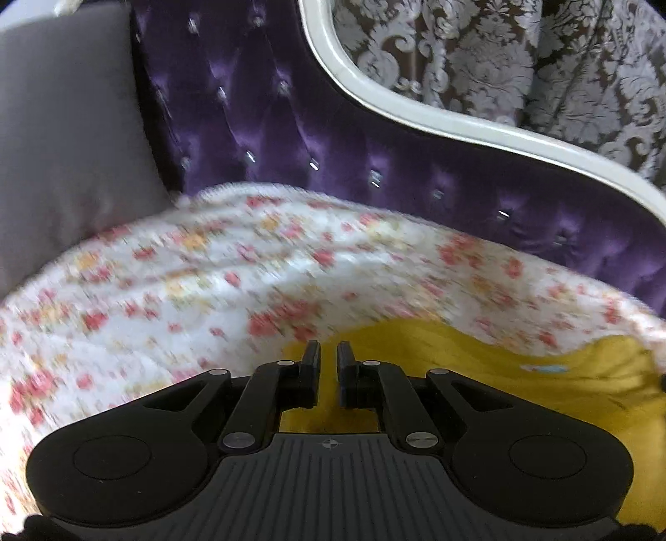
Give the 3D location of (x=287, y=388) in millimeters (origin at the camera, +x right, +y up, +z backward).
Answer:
(-13, -35, -95)

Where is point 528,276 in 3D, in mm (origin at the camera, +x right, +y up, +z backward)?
(243, 2, -321)

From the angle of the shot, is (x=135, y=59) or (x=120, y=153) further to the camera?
(x=135, y=59)

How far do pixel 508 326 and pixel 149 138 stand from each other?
1.764ft

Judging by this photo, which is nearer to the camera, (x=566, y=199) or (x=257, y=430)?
(x=257, y=430)

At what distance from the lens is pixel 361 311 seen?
25.4cm

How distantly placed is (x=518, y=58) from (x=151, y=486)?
0.510 metres

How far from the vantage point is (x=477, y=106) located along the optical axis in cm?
36.5

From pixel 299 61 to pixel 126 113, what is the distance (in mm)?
255

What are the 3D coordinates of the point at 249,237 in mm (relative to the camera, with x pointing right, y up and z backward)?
(-86, 45, -332)

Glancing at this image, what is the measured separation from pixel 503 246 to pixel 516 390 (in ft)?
0.660

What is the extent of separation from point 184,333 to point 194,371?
3.7 cm

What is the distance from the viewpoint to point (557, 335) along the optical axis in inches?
10.20

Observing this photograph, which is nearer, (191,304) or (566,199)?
(191,304)

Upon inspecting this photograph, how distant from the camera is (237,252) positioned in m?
0.309

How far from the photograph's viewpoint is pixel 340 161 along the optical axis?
0.424m

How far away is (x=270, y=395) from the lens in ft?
0.260

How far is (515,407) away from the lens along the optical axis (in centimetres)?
6.5

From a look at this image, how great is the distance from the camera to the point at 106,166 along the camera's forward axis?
0.891ft

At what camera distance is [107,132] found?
0.263 meters

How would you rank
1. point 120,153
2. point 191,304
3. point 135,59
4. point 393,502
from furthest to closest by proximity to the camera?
point 135,59 → point 120,153 → point 191,304 → point 393,502

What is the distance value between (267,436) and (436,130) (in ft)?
1.428

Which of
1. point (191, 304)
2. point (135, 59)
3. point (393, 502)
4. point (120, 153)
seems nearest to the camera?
point (393, 502)
